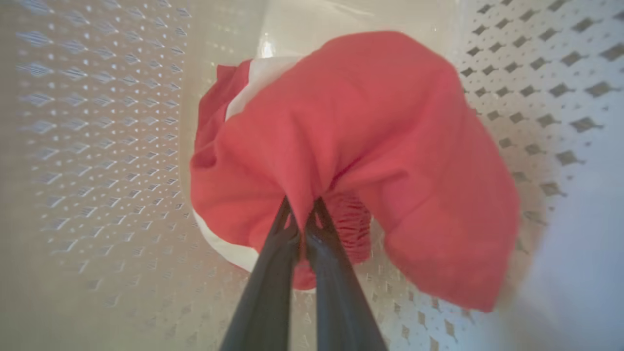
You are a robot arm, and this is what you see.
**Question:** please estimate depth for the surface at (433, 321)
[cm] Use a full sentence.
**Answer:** Relative to the camera, the surface at (433, 321) sits at a depth of 13.3 centimetres.

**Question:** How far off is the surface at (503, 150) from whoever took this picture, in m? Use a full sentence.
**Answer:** Measured from the camera, the surface at (503, 150) is 0.122 metres away.

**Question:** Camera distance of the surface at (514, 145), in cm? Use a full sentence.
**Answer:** Measured from the camera, the surface at (514, 145) is 11.7 centimetres away.

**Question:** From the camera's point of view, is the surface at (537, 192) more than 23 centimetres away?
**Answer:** no

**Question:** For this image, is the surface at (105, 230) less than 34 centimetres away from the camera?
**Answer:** yes

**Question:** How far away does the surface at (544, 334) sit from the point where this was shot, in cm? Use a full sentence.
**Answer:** The camera is separated from the surface at (544, 334) by 8.5 centimetres.

